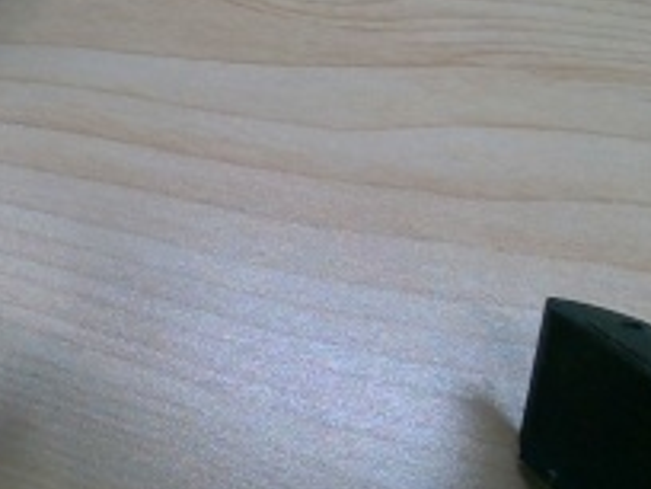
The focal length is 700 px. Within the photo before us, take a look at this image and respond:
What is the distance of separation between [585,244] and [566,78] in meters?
0.039

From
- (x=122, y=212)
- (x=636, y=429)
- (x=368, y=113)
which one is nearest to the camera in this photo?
(x=636, y=429)

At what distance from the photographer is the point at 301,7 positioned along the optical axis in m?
0.151

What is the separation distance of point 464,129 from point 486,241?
2.5 centimetres

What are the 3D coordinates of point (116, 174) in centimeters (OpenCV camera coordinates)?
(-3.7, -1.3, 12.1)

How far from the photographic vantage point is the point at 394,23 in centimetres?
15.1

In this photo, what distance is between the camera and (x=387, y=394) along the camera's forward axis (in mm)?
107

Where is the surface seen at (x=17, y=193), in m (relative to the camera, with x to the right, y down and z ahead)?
(-0.054, -0.009, 0.115)

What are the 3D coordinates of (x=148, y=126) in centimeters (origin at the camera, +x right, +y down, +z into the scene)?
(-3.3, -2.2, 12.7)

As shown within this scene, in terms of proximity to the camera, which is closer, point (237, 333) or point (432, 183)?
point (237, 333)

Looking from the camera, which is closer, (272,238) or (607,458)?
(607,458)

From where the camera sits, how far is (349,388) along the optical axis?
0.106 metres

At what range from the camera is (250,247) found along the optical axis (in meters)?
0.117

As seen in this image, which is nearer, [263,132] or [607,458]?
[607,458]

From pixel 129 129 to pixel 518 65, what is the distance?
0.078 m

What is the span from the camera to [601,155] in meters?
0.140

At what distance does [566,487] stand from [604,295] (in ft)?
0.142

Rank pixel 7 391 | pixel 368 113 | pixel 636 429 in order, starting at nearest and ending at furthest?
pixel 636 429
pixel 7 391
pixel 368 113

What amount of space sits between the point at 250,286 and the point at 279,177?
0.075 feet

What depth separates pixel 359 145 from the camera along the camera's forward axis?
0.132 m

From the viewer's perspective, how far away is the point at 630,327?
0.275ft

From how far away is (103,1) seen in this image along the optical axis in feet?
0.471

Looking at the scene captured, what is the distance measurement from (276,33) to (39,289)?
2.87 inches
